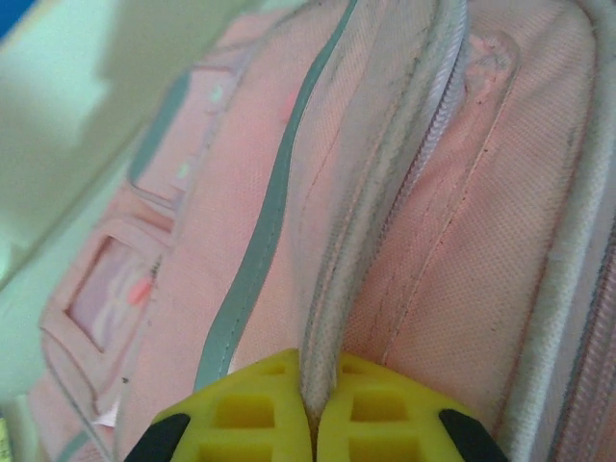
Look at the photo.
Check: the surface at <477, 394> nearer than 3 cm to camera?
No
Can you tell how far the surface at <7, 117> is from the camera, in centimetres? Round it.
34 cm
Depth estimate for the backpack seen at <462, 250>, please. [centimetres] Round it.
8 cm
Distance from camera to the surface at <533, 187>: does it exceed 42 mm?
Yes
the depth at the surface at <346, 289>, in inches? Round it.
3 in
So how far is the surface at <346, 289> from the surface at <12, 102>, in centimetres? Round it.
40 cm
